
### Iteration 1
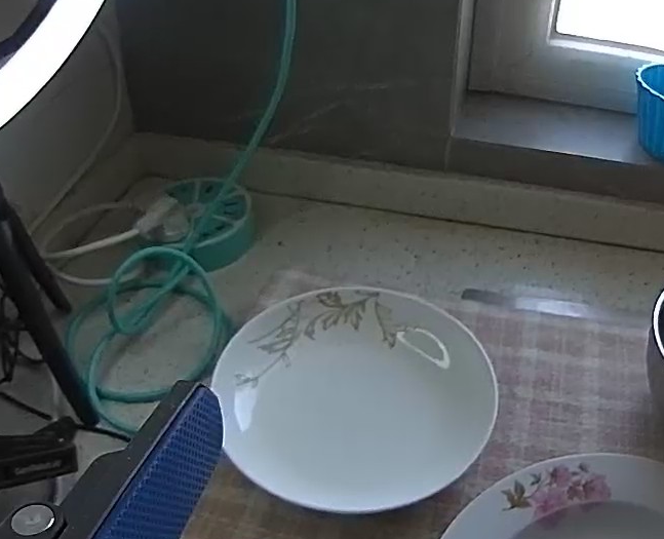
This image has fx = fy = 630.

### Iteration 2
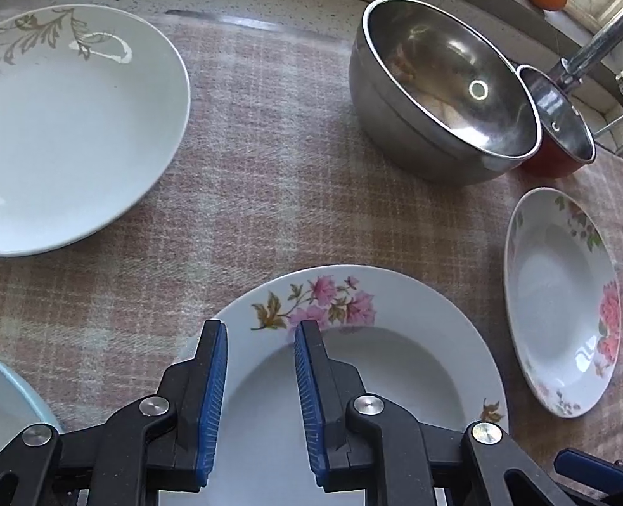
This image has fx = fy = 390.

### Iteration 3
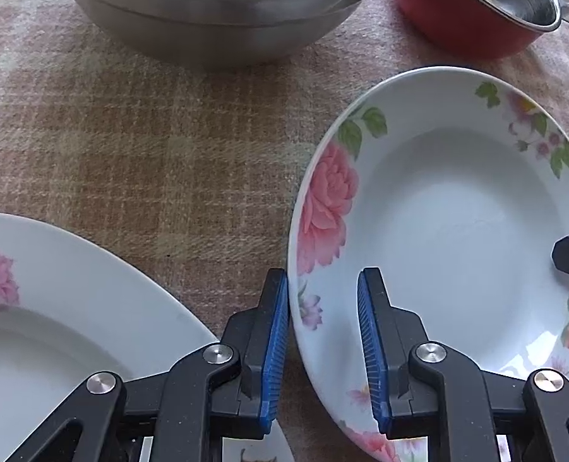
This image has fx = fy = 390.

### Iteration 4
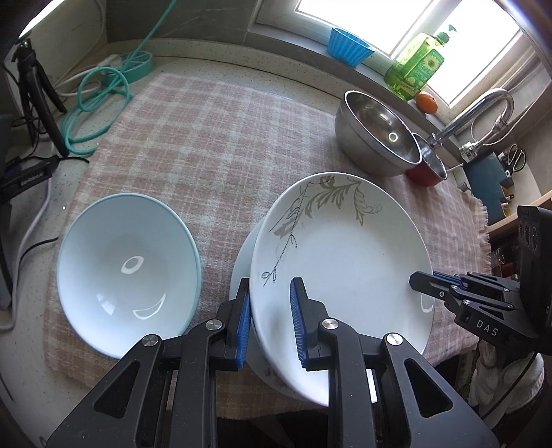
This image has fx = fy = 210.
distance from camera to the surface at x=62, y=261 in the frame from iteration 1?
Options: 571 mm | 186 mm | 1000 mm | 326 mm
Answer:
571 mm
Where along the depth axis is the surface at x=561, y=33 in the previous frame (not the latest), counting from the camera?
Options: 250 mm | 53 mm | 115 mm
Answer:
250 mm
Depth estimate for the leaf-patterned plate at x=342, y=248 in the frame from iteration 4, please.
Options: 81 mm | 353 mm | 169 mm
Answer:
169 mm
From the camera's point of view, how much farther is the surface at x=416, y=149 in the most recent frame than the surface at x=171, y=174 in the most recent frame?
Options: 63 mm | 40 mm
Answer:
63 mm
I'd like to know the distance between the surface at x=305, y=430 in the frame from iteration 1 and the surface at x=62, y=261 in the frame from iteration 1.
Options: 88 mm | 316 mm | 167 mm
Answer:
316 mm
